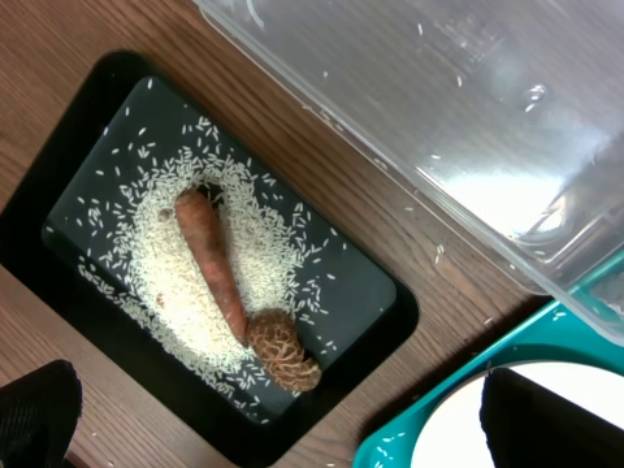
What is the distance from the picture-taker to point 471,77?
28.1cm

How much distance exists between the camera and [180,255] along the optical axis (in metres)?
0.32

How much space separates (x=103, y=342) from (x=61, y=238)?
0.299 feet

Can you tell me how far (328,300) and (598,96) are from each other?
221 mm

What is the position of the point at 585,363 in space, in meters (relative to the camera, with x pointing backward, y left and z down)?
(-0.312, -0.194, 0.092)

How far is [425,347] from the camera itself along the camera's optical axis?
32.3cm

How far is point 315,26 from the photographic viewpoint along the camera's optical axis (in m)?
0.28

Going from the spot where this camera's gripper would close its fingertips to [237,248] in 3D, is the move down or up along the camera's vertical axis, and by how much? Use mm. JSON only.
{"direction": "up", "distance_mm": 23}

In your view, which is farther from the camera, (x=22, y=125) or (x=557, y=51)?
(x=22, y=125)

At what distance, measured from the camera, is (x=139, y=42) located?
0.964ft

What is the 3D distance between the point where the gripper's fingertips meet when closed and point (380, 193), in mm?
224

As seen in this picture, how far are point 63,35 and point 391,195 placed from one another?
26.7 cm

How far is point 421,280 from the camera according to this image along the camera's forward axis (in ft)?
1.03

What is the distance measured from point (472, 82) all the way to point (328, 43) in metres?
0.10

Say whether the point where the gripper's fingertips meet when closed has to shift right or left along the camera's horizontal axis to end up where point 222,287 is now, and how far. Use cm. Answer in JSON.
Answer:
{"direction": "left", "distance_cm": 5.7}

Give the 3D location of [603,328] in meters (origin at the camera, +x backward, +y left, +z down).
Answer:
(-0.207, -0.137, 0.044)

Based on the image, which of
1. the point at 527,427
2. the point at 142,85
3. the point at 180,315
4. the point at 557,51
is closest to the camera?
the point at 527,427

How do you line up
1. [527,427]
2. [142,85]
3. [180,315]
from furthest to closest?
[180,315]
[142,85]
[527,427]

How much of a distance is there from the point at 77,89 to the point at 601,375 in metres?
0.43

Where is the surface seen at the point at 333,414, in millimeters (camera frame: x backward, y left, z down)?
(-340, -17, 145)

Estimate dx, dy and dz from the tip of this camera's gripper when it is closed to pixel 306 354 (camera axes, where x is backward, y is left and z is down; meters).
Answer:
(-0.233, -0.003, 0.059)

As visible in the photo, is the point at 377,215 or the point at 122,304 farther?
the point at 122,304

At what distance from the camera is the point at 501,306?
31.2 centimetres

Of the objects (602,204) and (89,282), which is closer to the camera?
(602,204)

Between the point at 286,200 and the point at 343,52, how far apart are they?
10.7cm

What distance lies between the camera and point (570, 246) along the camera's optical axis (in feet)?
0.97

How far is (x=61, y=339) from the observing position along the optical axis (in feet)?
1.14
